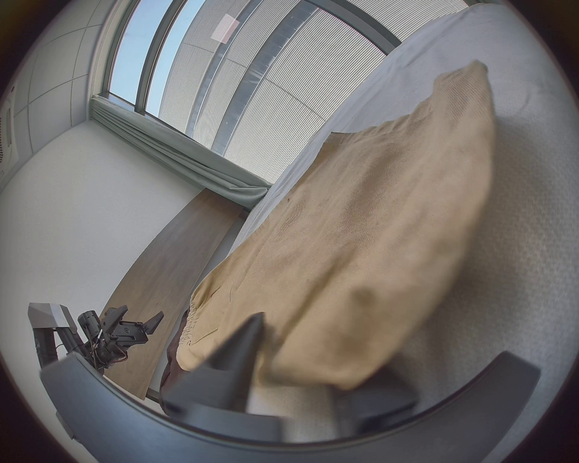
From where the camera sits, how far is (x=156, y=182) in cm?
102.9

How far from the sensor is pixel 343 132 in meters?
0.26

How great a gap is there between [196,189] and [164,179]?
1.003 ft

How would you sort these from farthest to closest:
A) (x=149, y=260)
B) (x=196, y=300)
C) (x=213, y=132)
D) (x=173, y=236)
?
(x=213, y=132) → (x=173, y=236) → (x=149, y=260) → (x=196, y=300)

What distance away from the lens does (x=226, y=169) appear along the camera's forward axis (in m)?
1.11

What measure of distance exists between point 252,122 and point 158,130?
2.697ft

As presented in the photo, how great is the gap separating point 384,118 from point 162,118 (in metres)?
1.78

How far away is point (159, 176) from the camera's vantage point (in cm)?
107.0

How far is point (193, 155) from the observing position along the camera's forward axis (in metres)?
1.03

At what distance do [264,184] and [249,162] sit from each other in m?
0.21

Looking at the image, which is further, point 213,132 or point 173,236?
point 213,132

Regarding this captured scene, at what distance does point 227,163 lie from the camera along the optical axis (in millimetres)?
1085

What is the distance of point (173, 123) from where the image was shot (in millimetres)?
1014

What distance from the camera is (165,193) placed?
1032mm

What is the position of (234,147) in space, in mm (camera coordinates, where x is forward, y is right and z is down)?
(1085, -421, -656)

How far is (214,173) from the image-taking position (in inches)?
43.76

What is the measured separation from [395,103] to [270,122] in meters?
1.05

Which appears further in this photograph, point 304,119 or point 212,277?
point 304,119

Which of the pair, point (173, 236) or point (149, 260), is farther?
point (173, 236)

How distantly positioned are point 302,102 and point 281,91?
163mm

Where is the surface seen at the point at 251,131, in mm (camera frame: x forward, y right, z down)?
(997, -264, -731)

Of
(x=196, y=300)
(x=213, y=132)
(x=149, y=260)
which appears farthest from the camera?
(x=213, y=132)

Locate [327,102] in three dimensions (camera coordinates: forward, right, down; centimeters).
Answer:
(81.3, 25.6, -83.9)
